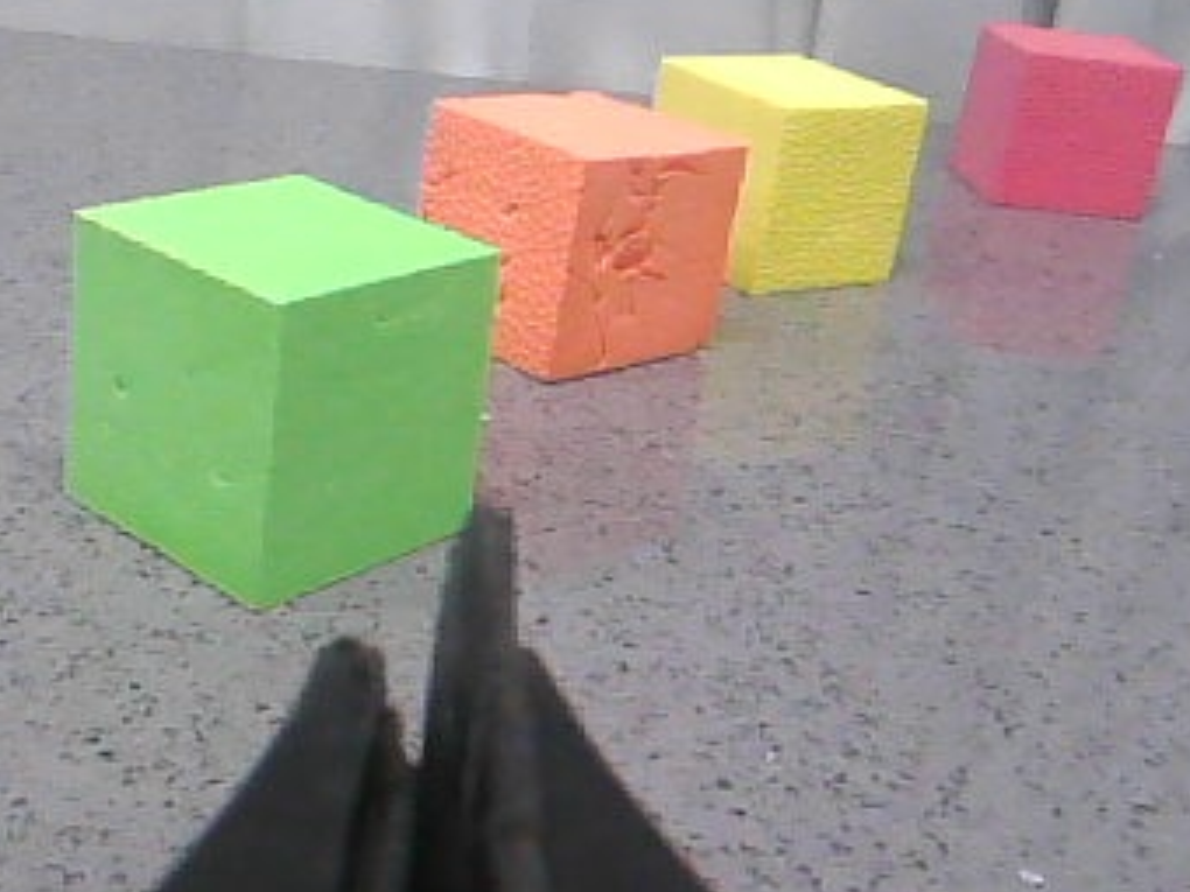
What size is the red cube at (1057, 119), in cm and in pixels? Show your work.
Actual size ≈ 7.4 cm
Opposite edges: (967, 98), (1162, 144)
Size in the image = sqrt((1162 - 967)^2 + (144 - 98)^2) = 200 px
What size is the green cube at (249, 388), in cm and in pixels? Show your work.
Actual size ≈ 8.2 cm
Opposite edges: (71, 381), (484, 398)
Size in the image = sqrt((484 - 71)^2 + (398 - 381)^2) = 413 px
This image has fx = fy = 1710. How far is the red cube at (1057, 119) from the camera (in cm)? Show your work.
Depth = focal length * actual size / size in the image = 1710 * 7.4 / 200 = 63.3 cm
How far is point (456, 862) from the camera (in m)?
0.100
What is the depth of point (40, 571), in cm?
32.3
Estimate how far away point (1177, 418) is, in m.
0.467
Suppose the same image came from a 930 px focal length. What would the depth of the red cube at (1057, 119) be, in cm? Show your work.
Depth = focal length * actual size / size in the image = 930 * 7.4 / 200 = 34.4 cm
